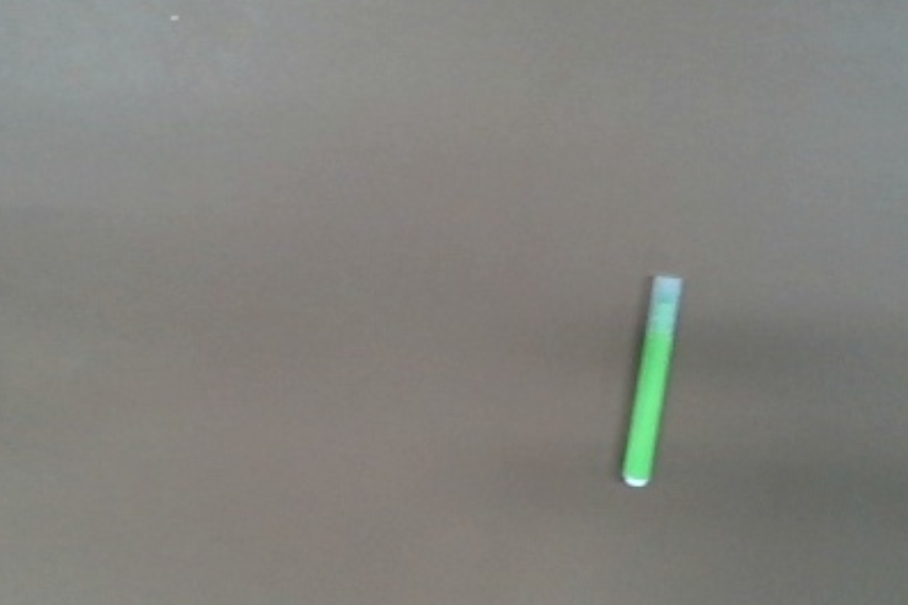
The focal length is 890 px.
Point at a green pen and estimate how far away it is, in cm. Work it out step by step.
Position in the image: (658, 345)
Endpoints: (635, 485), (669, 276)
Apparent size = sqrt((669 - 635)^2 + (485 - 276)^2) = 212 px
True size: about 13.2 cm
Depth = focal length * true size / apparent size = 890 * 13.2 / 212 = 55.4 cm
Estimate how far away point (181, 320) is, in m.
0.560
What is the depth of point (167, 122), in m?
0.532
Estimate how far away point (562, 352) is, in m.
0.546
